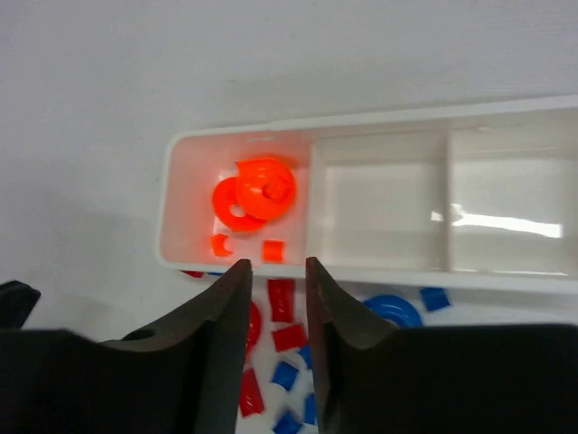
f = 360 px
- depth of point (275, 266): 214 millimetres.
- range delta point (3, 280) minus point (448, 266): 148 millimetres.
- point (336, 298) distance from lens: 97 millimetres.
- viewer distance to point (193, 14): 354 millimetres.
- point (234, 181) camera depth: 279 millimetres.
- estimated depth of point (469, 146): 227 millimetres.
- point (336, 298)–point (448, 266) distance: 164 millimetres.
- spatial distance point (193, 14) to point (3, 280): 346 millimetres.
